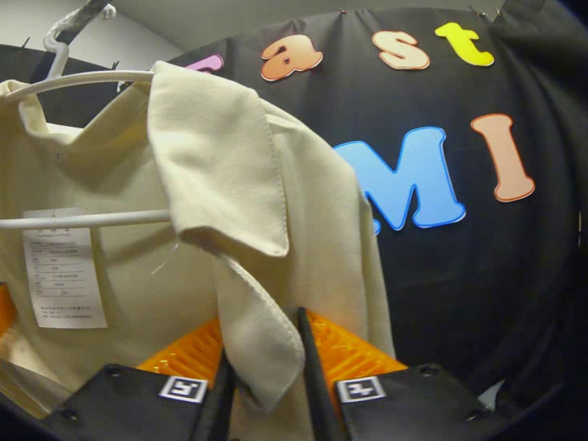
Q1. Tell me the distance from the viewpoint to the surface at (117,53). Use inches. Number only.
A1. 49.5

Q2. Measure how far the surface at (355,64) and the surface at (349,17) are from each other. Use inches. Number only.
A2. 12.5

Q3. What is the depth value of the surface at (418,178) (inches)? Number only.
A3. 24.3

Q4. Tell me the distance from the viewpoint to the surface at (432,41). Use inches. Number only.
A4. 23.5

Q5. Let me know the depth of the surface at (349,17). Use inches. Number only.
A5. 26.4

